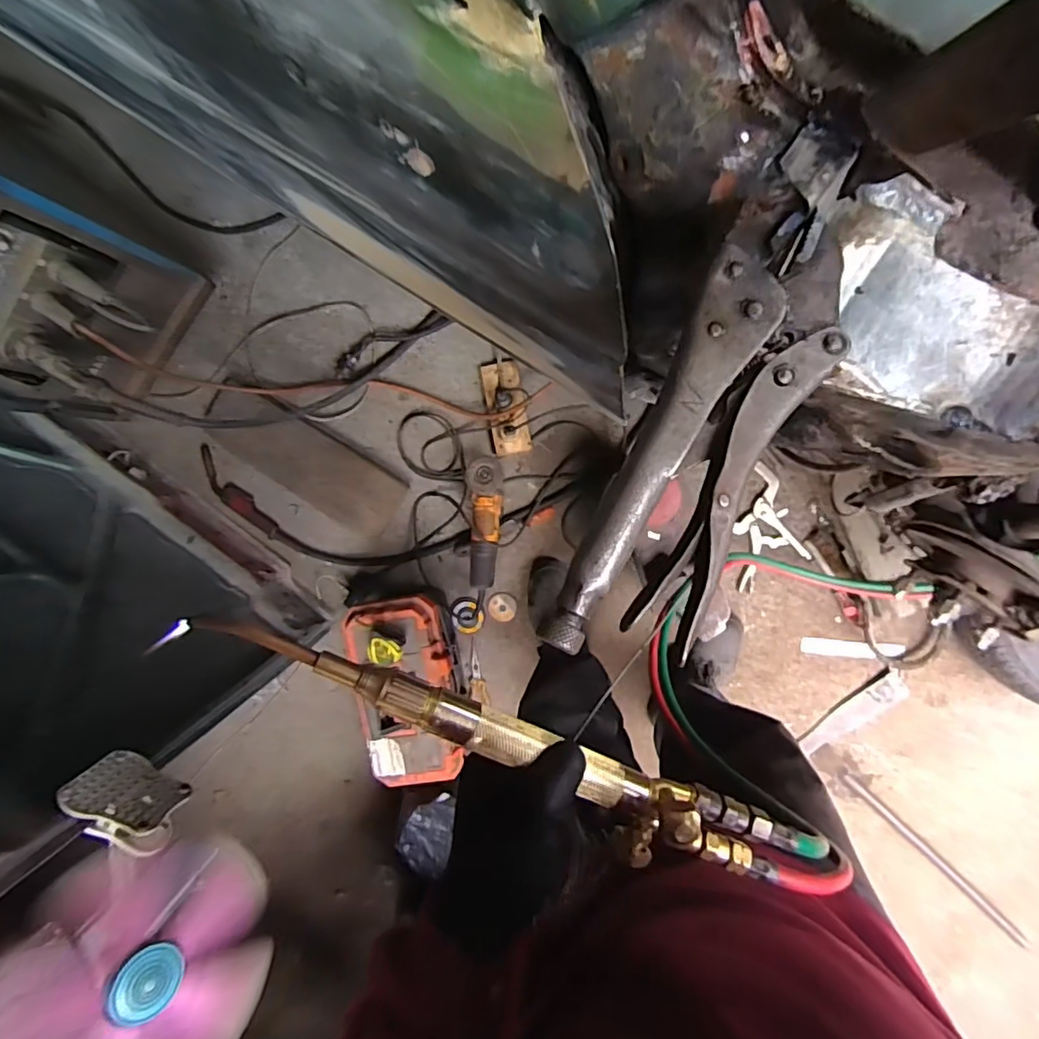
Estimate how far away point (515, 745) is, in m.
0.315
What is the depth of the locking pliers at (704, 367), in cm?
22.9
